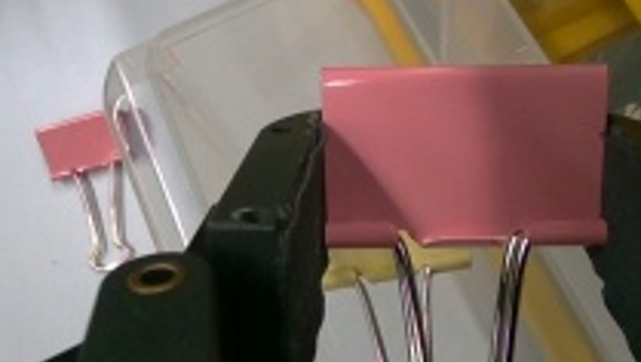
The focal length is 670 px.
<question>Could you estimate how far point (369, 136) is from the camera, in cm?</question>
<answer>9.5 cm</answer>
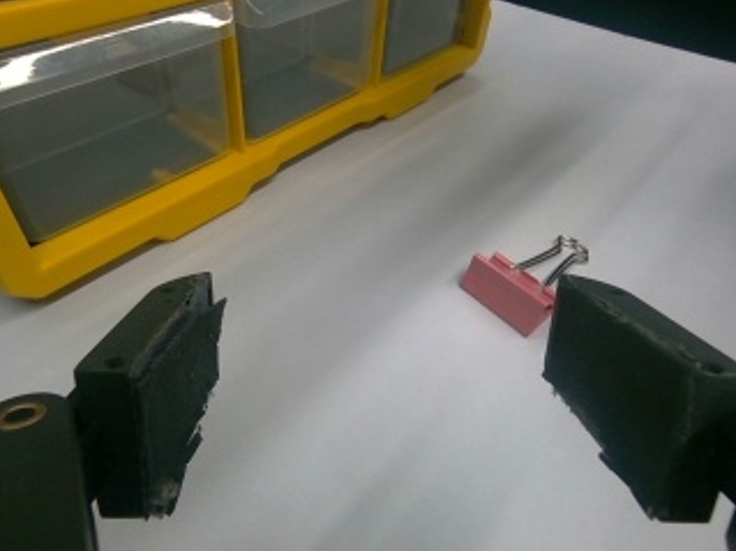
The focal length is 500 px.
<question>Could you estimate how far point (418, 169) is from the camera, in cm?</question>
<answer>32.9 cm</answer>
